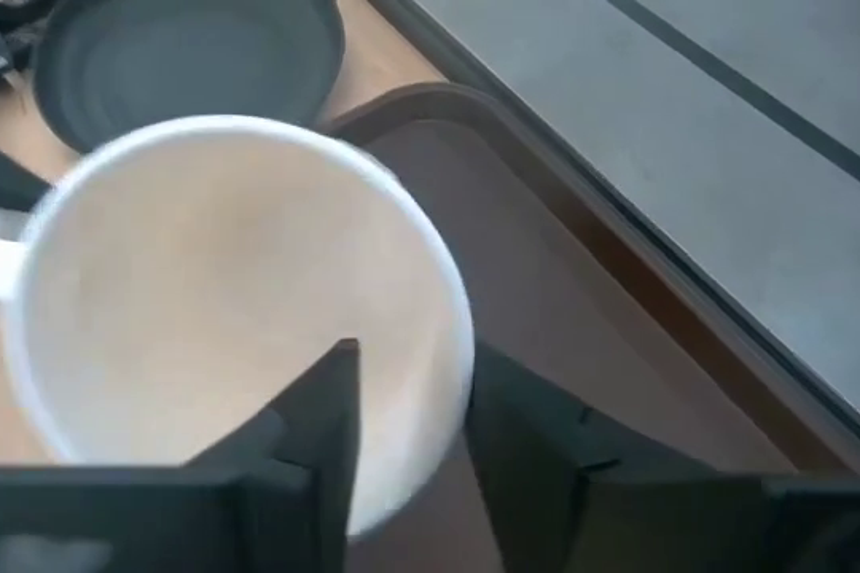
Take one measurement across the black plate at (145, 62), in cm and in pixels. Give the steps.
Physical size ≈ 24.0 cm
Edges: (34, 75), (336, 75)
Size in the image = 336 − 34 = 302 px
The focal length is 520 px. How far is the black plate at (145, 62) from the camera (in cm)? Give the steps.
Depth = focal length × physical size ÷ size in the image = 520 × 24.0 ÷ 302 = 41.3 cm
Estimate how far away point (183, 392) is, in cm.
11.9
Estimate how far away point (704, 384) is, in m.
0.314
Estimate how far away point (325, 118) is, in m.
0.420
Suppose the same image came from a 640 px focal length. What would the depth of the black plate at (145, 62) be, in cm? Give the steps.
Depth = focal length × physical size ÷ size in the image = 640 × 24.0 ÷ 302 = 50.9 cm
